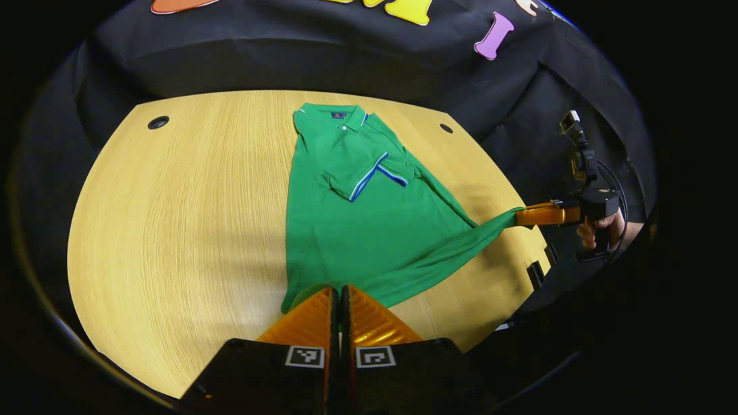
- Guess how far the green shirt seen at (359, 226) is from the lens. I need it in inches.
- 11.5 in
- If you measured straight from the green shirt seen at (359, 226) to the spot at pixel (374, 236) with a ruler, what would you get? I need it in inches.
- 1.0 in
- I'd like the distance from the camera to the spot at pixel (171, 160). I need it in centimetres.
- 23.9 cm
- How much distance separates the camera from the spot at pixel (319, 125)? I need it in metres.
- 0.414 m
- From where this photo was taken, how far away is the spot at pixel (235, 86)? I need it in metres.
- 0.403 m
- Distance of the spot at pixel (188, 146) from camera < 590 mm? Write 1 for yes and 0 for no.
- 1
